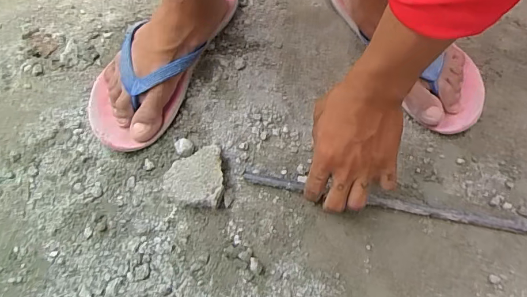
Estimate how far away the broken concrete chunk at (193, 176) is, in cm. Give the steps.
Opposite edges: (212, 144), (212, 208)
True size: about 6.9 cm
Size in the image = 208 - 144 = 64 px
Focal length: about 400 px
Distance = focal length * true size / size in the image = 400 * 6.9 / 64 = 43.1 cm
